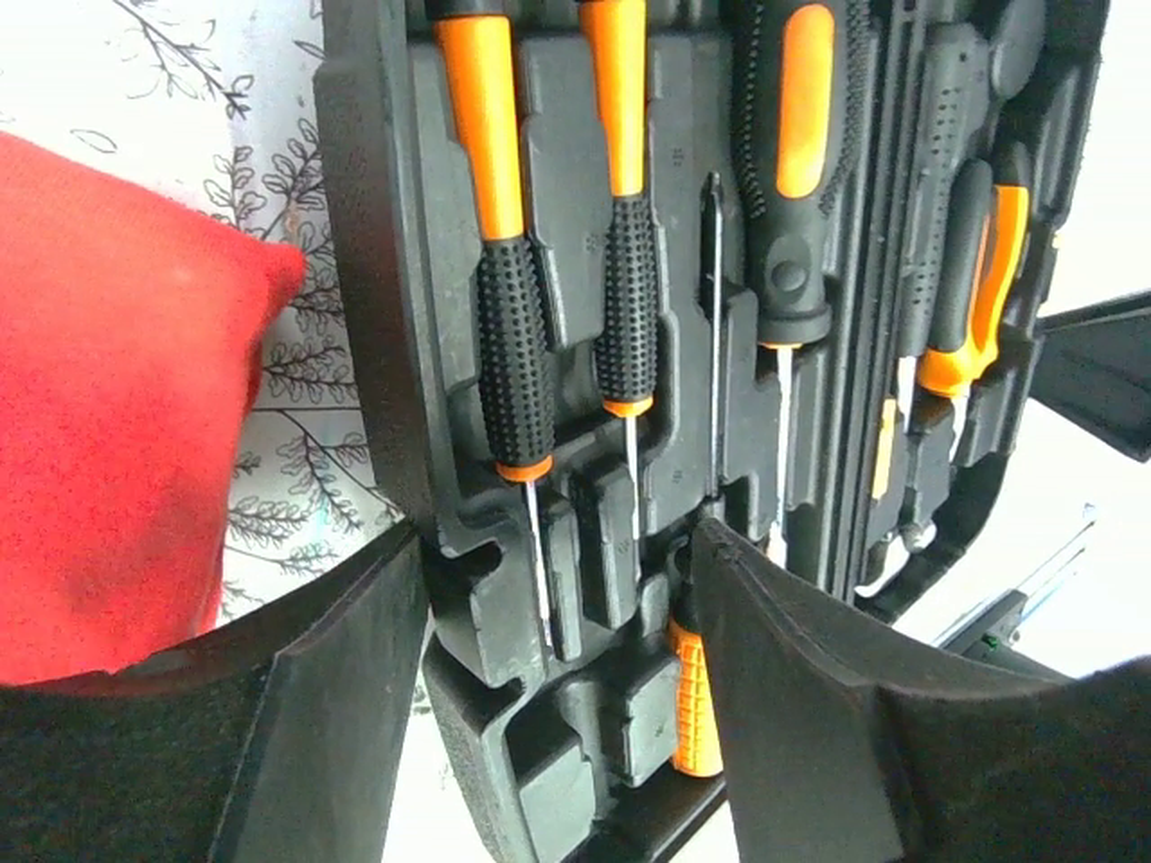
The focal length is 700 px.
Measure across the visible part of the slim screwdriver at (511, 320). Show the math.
True size ≈ 1.1 cm
Opposite edges: (480, 325), (542, 317)
Size in pixels = √((542 - 480)² + (325 - 317)²) = 63 px
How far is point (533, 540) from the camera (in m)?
0.135
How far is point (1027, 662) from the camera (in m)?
0.518
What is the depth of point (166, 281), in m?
0.094
